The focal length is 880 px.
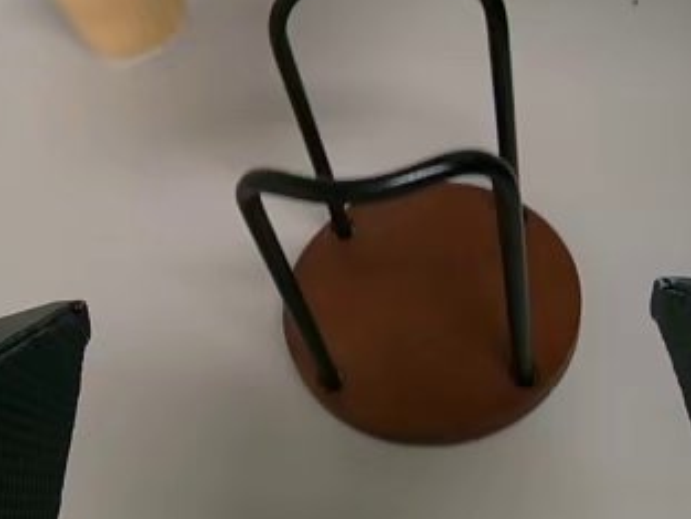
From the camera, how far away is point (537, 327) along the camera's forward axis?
29.0 cm

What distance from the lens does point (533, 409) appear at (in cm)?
28.4

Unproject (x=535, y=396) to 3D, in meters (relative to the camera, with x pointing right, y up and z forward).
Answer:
(0.058, -0.042, 0.279)

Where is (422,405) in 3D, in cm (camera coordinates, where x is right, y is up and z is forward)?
(2.4, -4.6, 28.2)

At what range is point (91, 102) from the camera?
0.405m

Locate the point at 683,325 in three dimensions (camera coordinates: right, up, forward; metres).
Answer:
(0.038, -0.007, 0.103)

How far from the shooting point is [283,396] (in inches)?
11.78

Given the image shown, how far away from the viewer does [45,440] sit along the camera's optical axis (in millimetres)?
87

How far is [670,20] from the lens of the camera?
1.197 ft

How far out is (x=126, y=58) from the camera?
416 millimetres

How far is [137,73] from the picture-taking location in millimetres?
409

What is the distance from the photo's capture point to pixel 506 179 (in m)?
0.209
